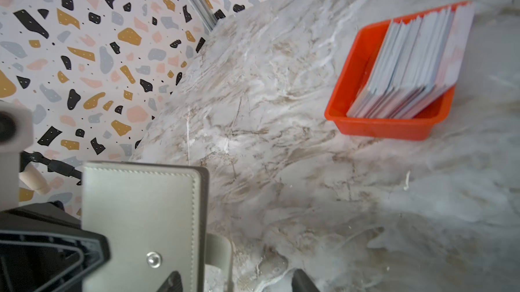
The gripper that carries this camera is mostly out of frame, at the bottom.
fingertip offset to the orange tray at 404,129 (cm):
15.5 to the right, then 3.8 up, then 11.1 forward
